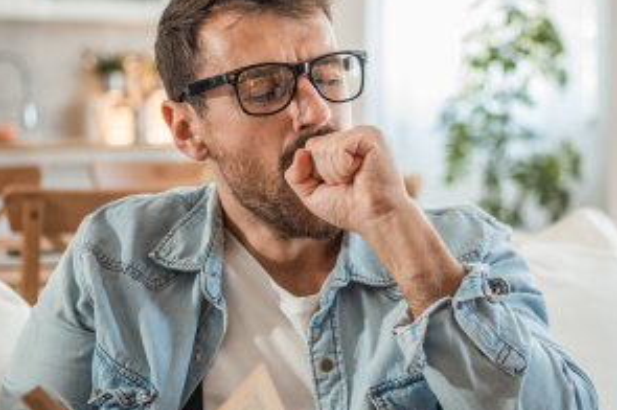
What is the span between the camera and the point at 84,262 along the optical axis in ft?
4.44

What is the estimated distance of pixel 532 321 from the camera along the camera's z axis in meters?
1.29

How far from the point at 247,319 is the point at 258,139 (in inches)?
8.8

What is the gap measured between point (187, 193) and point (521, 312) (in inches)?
19.5

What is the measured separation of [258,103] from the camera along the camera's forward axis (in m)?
1.39

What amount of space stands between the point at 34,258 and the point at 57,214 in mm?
111

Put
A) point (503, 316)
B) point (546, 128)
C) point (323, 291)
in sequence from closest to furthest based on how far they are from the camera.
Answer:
point (503, 316)
point (323, 291)
point (546, 128)

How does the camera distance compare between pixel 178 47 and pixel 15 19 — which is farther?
pixel 15 19

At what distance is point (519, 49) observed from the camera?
4.72 m

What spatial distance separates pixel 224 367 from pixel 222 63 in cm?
37

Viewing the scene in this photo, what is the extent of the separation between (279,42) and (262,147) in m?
0.13

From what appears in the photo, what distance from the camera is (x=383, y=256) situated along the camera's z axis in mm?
1186

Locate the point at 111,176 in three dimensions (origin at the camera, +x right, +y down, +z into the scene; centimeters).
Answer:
(-70, -10, 406)

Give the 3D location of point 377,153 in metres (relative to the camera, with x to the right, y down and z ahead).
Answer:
(0.07, -0.06, 1.20)

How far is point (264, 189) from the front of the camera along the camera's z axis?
1.39 meters

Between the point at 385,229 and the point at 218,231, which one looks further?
the point at 218,231

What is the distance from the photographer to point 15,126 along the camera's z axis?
251 inches

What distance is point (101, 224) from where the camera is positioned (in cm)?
142

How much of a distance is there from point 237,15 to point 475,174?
4.31m

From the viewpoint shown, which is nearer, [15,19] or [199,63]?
[199,63]

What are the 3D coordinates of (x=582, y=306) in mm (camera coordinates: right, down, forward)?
(427, 158, 1721)

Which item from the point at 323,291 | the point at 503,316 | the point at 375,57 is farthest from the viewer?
the point at 375,57

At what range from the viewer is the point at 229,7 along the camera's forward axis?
141 centimetres
